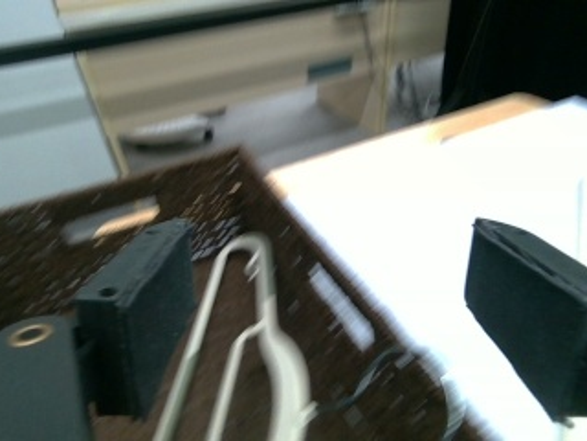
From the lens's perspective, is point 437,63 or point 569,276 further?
point 437,63

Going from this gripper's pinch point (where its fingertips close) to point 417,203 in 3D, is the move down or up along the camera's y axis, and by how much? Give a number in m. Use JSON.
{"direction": "up", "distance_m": 0.029}

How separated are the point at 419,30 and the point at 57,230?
1741 mm

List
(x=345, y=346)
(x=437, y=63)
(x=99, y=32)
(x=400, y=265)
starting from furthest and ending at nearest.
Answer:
(x=437, y=63), (x=99, y=32), (x=400, y=265), (x=345, y=346)

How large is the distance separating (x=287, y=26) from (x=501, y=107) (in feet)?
3.182

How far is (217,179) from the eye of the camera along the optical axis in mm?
382

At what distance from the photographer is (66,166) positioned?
52.18 inches

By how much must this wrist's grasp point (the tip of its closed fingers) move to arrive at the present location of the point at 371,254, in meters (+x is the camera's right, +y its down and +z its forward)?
(0.074, 0.028, 0.307)

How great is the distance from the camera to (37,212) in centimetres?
32.1

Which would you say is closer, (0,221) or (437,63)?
(0,221)

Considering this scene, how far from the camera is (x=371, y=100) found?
1.842 meters

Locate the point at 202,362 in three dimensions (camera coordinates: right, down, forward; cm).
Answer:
(-7.5, 11.8, 32.7)

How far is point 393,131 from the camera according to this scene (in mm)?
1923

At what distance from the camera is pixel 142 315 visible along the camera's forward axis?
70 millimetres

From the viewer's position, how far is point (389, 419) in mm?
235

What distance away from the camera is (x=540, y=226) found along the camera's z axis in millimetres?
439

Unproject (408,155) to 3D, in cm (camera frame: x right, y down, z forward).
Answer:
(16.5, -9.4, 57.8)

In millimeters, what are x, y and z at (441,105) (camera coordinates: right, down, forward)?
(589, -459, 1595)

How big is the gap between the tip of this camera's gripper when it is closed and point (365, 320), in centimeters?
12.6

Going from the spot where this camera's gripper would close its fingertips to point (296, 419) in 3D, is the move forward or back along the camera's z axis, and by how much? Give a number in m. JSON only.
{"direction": "forward", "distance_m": 0.093}

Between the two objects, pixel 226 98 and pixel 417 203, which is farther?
pixel 226 98

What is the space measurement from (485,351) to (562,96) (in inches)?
49.29

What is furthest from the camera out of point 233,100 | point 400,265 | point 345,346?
point 233,100

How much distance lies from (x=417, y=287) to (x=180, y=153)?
5.570 ft

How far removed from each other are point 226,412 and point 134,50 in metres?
1.290

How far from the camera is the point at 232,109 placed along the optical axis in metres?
2.267

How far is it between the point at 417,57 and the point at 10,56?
1.523 m
